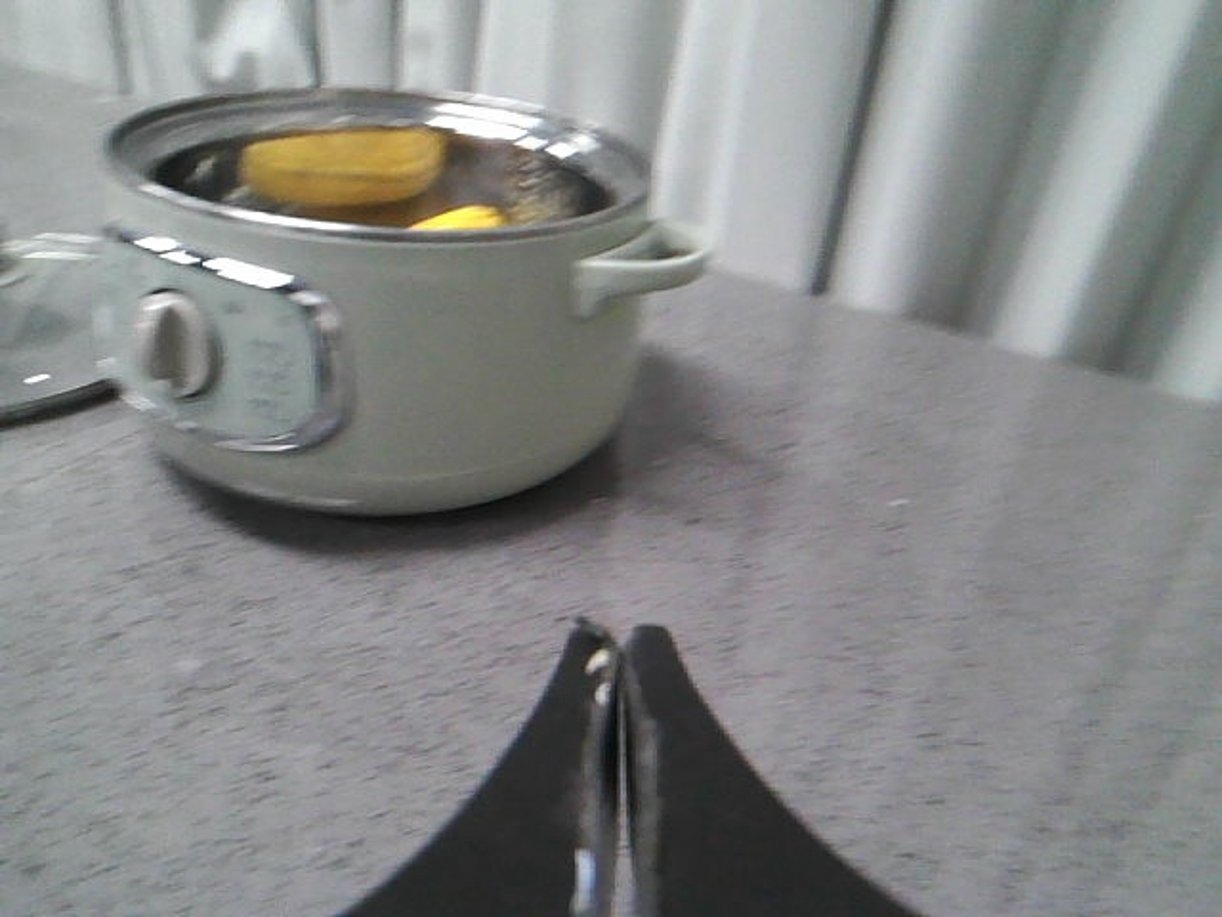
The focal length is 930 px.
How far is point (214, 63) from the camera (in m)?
0.869
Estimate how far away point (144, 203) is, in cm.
33.9
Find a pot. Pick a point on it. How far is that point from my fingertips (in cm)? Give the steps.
Where the fingertips would meet: at (623, 692), depth: about 11.7 cm
Pot: at (419, 384), depth: about 35.1 cm
Ahead = object depth - fingertip depth = 35.1 - 11.7 = 23.4 cm
Right of the fingertips: about -7.6 cm
Down from the fingertips: about -5.2 cm
Total distance = sqrt(ahead^2 + right^2 + down^2) = sqrt(23.4^2 + (-7.6)^2 + (-5.2)^2) = 25.1 cm
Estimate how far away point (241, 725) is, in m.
0.304
